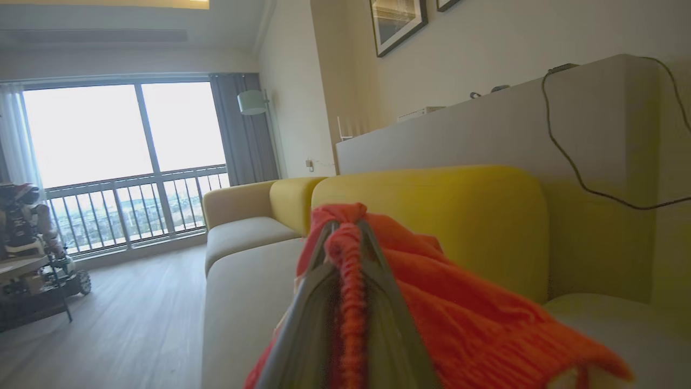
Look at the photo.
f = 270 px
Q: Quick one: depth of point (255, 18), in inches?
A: 114.5
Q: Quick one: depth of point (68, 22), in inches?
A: 95.3
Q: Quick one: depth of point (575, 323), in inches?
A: 19.2
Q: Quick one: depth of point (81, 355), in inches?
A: 49.4
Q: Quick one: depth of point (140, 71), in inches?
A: 117.1
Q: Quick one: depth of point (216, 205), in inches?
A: 99.9
